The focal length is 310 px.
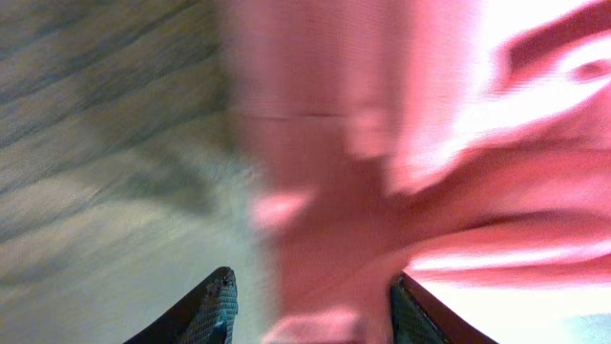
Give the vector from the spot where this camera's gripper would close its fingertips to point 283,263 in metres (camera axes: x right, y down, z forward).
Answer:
(-0.009, 0.001, 0.022)

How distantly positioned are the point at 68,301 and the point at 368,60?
0.485ft

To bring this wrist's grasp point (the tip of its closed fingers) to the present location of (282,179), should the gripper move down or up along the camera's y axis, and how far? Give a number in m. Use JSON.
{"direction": "up", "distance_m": 0.032}

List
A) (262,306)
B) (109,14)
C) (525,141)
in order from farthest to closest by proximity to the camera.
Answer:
(262,306) → (525,141) → (109,14)

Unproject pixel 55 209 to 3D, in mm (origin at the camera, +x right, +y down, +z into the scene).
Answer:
(-86, 13, 105)

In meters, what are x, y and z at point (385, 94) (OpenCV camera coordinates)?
(0.022, -0.023, 0.089)

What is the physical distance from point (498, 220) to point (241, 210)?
9.1 centimetres

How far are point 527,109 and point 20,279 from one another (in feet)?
0.62

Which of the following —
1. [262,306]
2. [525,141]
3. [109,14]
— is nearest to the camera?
[109,14]

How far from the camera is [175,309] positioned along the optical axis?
0.07m

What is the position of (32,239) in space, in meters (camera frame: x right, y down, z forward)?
(-0.099, 0.024, 0.110)

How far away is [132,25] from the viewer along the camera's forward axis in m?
0.08

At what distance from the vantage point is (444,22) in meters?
0.08

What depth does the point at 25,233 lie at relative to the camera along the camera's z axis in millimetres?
109

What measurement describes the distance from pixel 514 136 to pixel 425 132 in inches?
1.15

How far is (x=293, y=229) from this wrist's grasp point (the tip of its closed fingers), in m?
0.02

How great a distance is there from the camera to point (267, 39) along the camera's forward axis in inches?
3.22

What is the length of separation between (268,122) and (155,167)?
40mm

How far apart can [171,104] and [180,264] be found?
6.3cm

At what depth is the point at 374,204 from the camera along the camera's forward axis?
105 mm

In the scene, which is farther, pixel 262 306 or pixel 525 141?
pixel 262 306

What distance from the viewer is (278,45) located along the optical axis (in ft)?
0.27

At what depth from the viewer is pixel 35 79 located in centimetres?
8.5

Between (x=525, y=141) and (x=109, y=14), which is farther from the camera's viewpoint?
(x=525, y=141)

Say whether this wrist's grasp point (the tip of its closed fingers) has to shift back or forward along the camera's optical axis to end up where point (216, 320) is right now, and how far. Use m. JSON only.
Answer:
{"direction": "back", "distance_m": 0.019}

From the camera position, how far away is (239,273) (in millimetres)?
121
